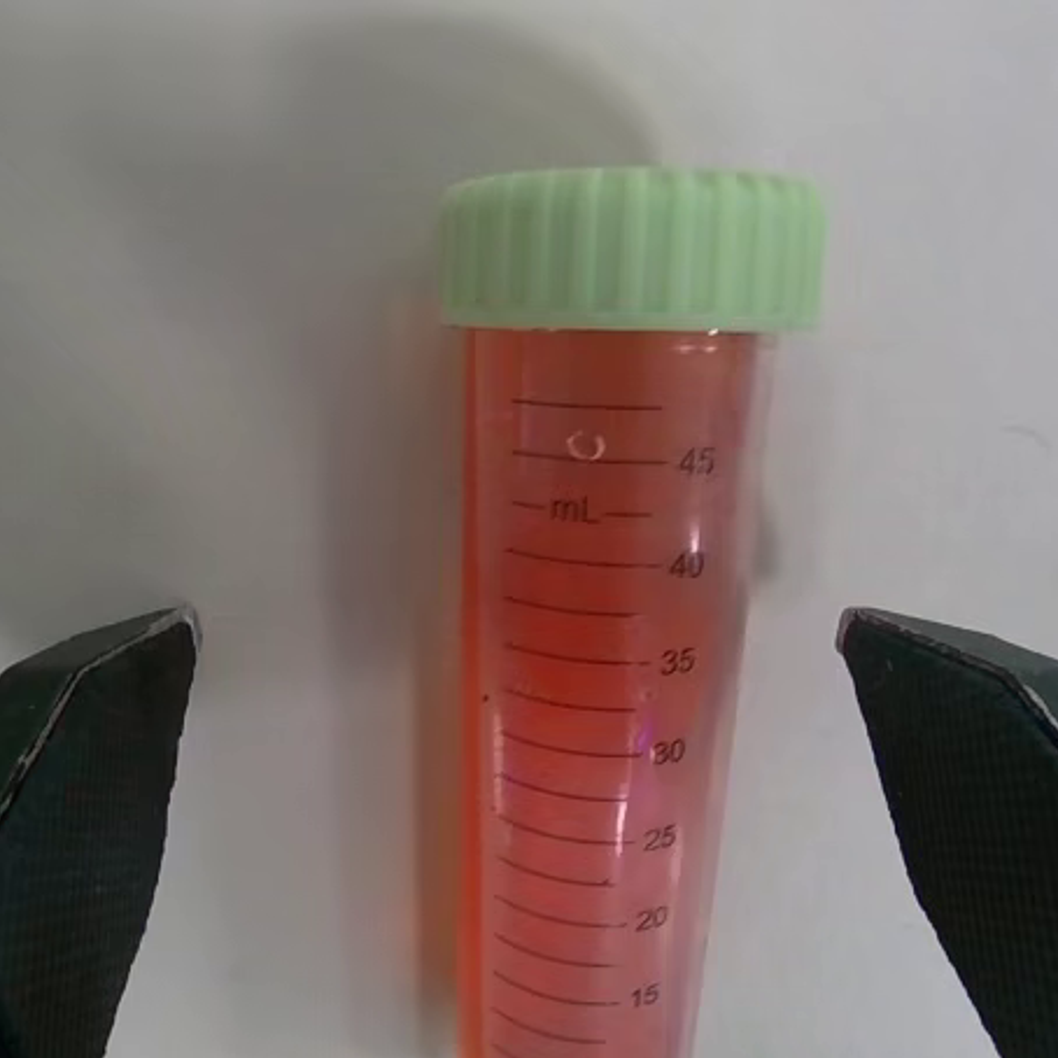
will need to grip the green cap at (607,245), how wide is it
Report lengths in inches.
0.5
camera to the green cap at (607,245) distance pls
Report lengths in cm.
7.3
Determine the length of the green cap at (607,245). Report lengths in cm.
3.4
